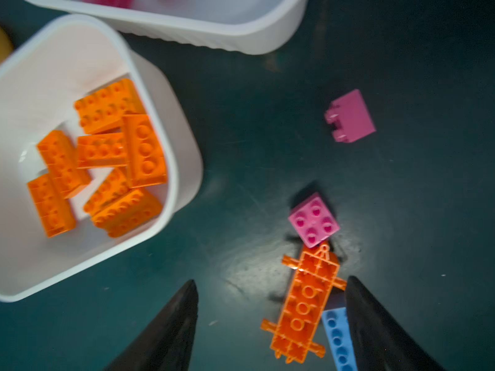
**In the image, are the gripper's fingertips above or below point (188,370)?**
above

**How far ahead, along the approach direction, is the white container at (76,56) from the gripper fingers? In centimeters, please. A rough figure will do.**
14 centimeters

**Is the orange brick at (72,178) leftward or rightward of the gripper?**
left

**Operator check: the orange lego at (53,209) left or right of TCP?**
left

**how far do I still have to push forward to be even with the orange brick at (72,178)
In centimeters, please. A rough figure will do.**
14 centimeters

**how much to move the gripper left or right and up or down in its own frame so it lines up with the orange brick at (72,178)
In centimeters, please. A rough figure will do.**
left 21 centimeters, down 2 centimeters

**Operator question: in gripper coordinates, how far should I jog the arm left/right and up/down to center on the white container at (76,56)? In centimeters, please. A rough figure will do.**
left 16 centimeters, up 9 centimeters

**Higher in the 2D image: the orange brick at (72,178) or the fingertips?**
the orange brick at (72,178)

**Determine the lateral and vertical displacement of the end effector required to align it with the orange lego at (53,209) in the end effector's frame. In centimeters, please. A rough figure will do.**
left 24 centimeters, down 5 centimeters

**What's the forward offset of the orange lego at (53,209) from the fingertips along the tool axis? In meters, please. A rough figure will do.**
0.13 meters

